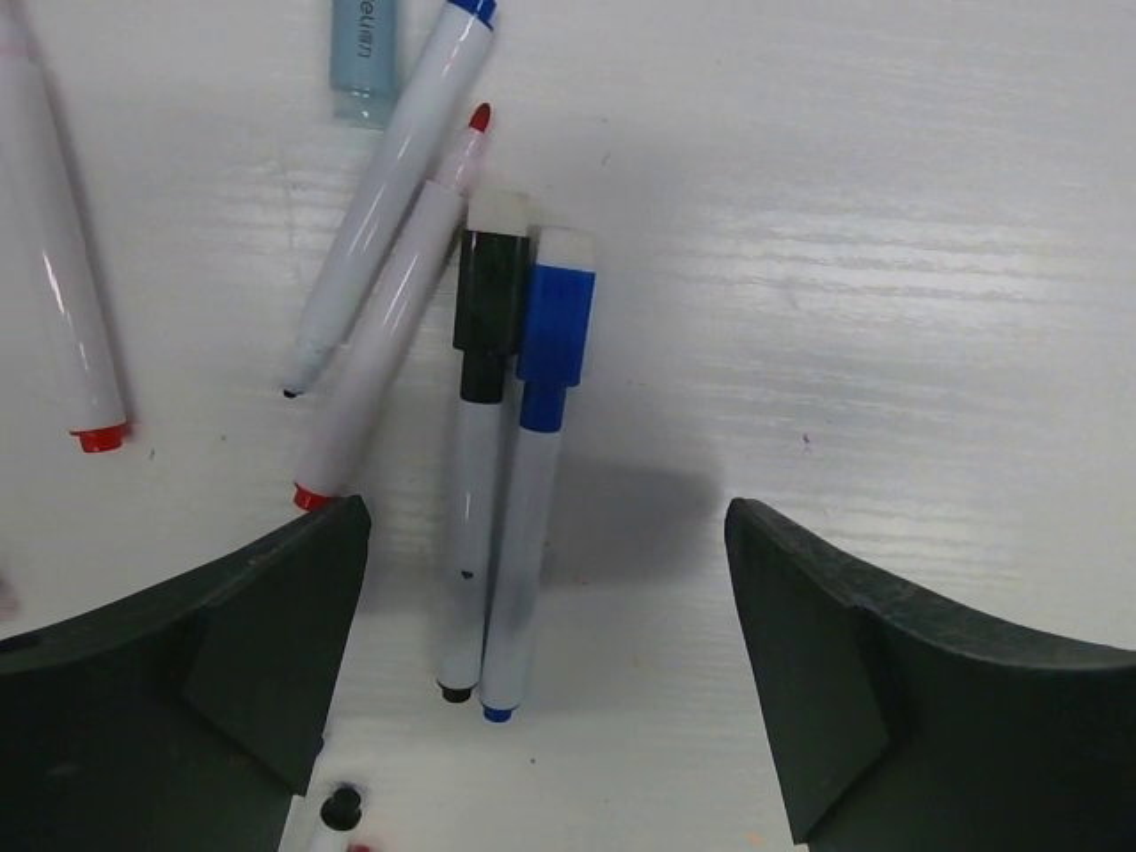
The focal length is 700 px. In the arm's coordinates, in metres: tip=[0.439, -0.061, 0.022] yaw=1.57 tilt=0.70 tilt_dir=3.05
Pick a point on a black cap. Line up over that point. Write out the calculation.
Black cap: at (485, 306)
Where the gripper would land: (545, 508)
Offset right in the image ≈ -0.011 m
Offset up in the image ≈ 0.044 m
Image right, in the arm's axes = (cos(yaw), sin(yaw)) = (cos(1.57), sin(1.57)) = (0.001, 1.000)
Image up, in the arm's axes = (-sin(yaw), cos(yaw)) = (-1.000, 0.001)
Move = offset right * image right + offset up * image up = -0.011 * (0.001, 1.000) + 0.044 * (-1.000, 0.001) = (-0.044, -0.011) m
Goal = tip + move = (0.439, -0.061) + (-0.044, -0.011) = (0.395, -0.072) m
Length of the move = sqrt((-0.044)^2 + (-0.011)^2) = 0.045 m
Already lined up (within 0.02 m)? 0.045 >= 0.02, so no
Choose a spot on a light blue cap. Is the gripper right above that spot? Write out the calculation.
Light blue cap: at (361, 63)
Where the gripper would land: (545, 508)
Offset right in the image ≈ -0.032 m
Offset up in the image ≈ 0.086 m
Image right, in the arm's axes = (cos(yaw), sin(yaw)) = (cos(1.57), sin(1.57)) = (0.001, 1.000)
Image up, in the arm's axes = (-sin(yaw), cos(yaw)) = (-1.000, 0.001)
Move = offset right * image right + offset up * image up = -0.032 * (0.001, 1.000) + 0.086 * (-1.000, 0.001) = (-0.086, -0.032) m
Goal = tip + move = (0.439, -0.061) + (-0.086, -0.032) = (0.353, -0.093) m
Length of the move = sqrt((-0.086)^2 + (-0.032)^2) = 0.092 m
Lined up (within 0.02 m)? 0.092 >= 0.02, so no
